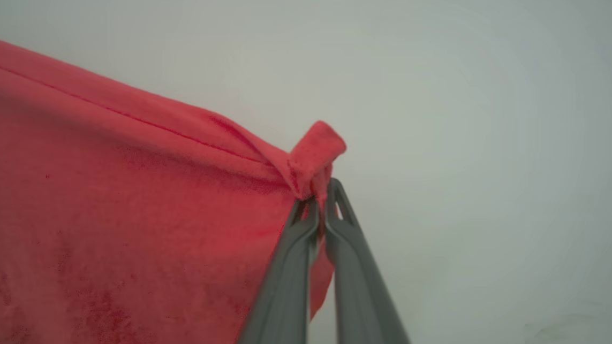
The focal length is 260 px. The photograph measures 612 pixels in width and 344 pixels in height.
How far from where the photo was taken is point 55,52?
267mm

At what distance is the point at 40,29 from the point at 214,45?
0.185m

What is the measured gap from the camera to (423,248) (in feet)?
0.953

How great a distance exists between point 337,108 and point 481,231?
0.206 m

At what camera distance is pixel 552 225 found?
0.867 ft

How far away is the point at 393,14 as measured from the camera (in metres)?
0.222

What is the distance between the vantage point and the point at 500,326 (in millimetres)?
314

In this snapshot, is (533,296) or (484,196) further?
(533,296)

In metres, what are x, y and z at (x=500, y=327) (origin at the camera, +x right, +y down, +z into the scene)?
(0.248, 0.199, 0.314)

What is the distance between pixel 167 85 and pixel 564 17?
36.6cm

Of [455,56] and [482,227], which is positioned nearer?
[455,56]

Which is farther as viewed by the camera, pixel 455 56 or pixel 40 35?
pixel 40 35

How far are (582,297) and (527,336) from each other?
84mm

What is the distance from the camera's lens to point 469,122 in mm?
242

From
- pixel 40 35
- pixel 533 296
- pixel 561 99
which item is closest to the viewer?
pixel 561 99

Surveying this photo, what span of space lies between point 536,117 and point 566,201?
101 mm

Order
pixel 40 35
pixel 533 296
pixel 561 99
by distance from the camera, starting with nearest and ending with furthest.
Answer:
pixel 561 99
pixel 40 35
pixel 533 296

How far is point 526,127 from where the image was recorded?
23.6 centimetres

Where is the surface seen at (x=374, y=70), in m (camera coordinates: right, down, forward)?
(0.063, -0.093, 0.238)

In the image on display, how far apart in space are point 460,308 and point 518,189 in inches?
6.46

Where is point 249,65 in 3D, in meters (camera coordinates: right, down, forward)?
(-0.053, -0.101, 0.249)

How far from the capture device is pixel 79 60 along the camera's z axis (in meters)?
0.266

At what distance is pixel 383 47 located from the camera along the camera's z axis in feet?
0.758
